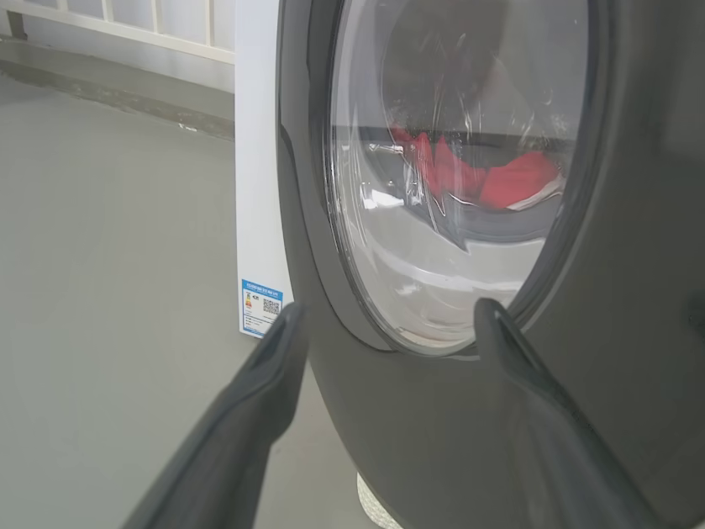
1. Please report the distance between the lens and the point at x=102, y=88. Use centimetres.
117.8
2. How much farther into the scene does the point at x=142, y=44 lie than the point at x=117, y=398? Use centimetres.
70.6
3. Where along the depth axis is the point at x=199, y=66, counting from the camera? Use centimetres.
125.0
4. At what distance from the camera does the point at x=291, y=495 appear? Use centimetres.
51.1
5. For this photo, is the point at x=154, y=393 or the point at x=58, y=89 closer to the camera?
point at x=154, y=393
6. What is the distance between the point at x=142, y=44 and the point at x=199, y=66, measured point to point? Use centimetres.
18.4
